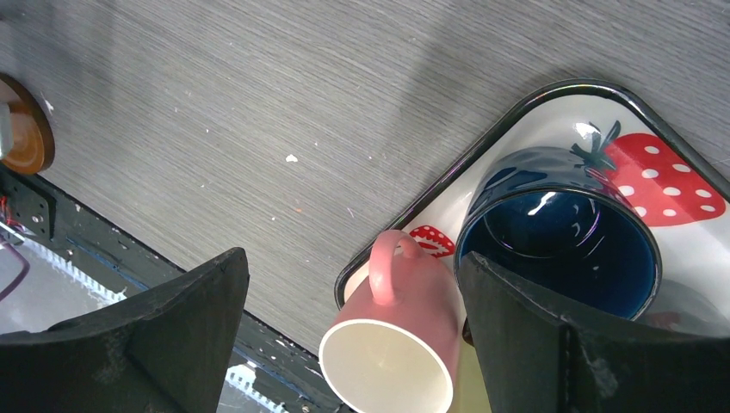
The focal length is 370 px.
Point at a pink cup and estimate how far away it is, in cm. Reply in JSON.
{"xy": [388, 346], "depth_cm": 23.1}
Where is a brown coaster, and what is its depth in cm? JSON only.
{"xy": [28, 158], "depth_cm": 40.7}
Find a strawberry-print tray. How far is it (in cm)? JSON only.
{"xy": [584, 115], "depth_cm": 21.7}
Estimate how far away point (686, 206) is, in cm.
21.9
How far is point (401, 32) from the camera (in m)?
0.24
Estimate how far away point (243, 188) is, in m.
0.34
